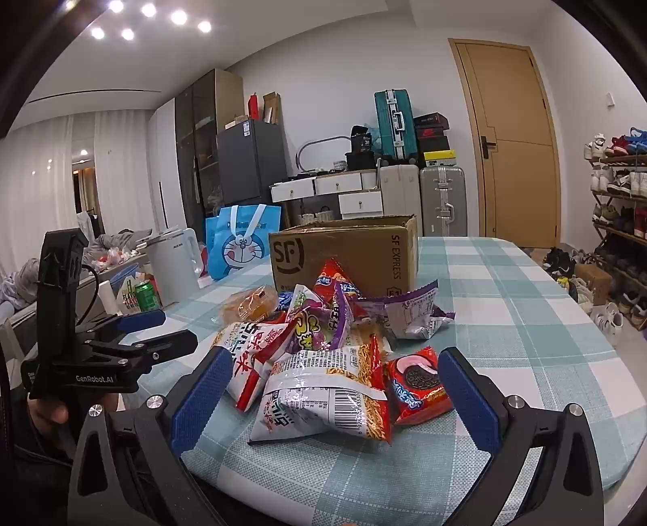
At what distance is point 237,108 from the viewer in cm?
265.6

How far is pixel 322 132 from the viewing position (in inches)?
102.70

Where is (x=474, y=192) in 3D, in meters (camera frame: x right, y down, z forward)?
(1.566, -0.985, 2.339)

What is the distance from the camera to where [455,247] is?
1.776 feet

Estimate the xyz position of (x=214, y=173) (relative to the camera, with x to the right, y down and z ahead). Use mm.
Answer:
(-1614, -1432, 2819)

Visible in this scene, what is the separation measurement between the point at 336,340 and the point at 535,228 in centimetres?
315.6

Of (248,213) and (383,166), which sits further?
(383,166)

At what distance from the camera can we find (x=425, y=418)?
0.133 m

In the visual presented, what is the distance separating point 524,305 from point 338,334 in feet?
0.823

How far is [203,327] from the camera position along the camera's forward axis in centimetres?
31.1

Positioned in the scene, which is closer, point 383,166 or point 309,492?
point 309,492

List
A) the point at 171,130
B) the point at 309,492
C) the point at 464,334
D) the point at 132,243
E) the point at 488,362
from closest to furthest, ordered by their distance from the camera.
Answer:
the point at 309,492
the point at 488,362
the point at 464,334
the point at 132,243
the point at 171,130

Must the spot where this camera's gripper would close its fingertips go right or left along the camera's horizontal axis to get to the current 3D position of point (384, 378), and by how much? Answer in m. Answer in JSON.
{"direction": "right", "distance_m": 0.034}

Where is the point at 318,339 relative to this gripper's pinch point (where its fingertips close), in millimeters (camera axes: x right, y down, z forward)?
(-15, 11, 66)

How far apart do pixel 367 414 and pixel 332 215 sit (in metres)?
2.504

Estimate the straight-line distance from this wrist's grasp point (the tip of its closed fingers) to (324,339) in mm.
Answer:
68

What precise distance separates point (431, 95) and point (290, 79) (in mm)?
1789

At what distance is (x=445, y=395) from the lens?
129 millimetres

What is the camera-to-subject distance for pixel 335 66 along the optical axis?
2220mm

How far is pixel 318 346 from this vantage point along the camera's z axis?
19.2cm

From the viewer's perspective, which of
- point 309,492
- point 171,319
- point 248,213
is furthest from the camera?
point 248,213

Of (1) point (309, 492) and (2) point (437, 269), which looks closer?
(1) point (309, 492)

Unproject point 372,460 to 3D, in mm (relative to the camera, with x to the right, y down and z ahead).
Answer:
(22, 107, 118)

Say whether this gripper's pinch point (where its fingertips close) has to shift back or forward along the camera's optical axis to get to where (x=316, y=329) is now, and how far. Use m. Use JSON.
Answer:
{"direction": "forward", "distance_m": 0.072}

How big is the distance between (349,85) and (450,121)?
124.9cm

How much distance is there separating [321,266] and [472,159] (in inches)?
109.83

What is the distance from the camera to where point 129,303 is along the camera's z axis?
1.760 feet
